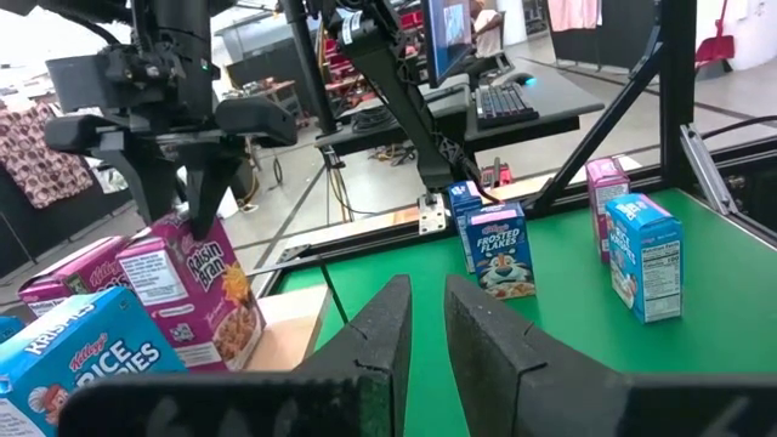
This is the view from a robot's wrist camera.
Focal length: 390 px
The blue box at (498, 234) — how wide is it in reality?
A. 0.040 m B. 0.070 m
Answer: B. 0.070 m
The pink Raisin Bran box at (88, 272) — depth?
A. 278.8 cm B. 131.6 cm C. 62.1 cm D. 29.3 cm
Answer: D. 29.3 cm
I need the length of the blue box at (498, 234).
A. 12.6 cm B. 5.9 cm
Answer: A. 12.6 cm
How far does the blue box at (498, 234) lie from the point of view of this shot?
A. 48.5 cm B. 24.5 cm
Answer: A. 48.5 cm
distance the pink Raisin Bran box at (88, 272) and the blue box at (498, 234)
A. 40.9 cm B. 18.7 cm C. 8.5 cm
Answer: A. 40.9 cm
